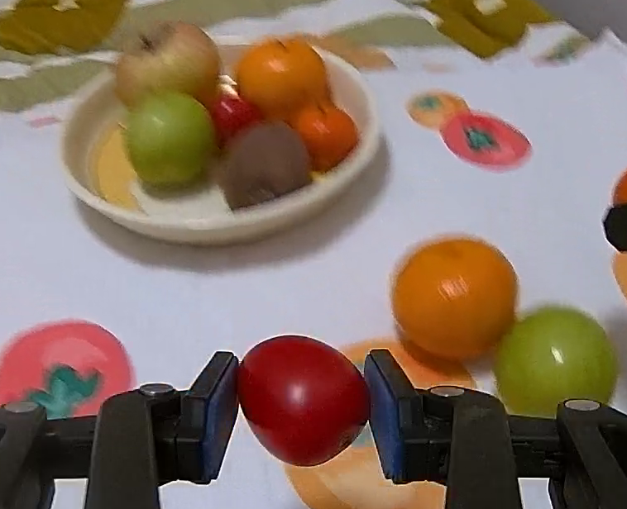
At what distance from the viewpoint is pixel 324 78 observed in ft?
1.261

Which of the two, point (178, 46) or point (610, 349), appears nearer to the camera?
point (610, 349)

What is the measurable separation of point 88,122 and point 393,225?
0.207 meters

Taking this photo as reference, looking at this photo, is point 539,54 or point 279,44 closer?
point 279,44

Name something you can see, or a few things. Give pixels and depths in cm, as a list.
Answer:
- tomato (303, 411): 13.3 cm

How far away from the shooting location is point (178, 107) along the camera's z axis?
335 mm

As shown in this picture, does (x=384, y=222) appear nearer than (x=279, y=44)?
Yes

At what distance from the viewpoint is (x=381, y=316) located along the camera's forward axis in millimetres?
299

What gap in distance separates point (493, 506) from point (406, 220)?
0.919 feet

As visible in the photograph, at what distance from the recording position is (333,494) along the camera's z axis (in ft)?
0.776

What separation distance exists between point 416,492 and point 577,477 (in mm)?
166

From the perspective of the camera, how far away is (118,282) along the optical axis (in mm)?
315

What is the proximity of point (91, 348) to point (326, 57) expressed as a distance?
0.246 metres

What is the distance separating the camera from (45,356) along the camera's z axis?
28.1cm

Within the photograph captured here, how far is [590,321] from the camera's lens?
0.234m

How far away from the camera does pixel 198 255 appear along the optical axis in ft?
1.076

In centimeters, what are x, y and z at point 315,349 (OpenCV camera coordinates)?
(0.0, 2.2, 14.4)

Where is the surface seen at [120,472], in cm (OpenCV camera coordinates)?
(-2.7, 3.1, 8.0)
